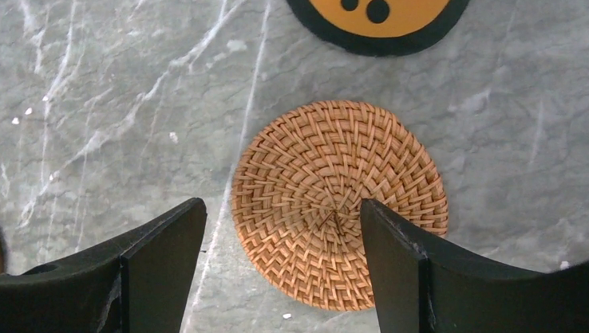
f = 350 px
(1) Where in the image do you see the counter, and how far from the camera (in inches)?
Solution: (95, 69), 6.8 inches
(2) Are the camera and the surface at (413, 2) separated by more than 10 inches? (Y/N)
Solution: N
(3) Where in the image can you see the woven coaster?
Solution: (340, 199)
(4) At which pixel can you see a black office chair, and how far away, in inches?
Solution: black office chair not found
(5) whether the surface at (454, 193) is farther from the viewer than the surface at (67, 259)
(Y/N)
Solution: Y
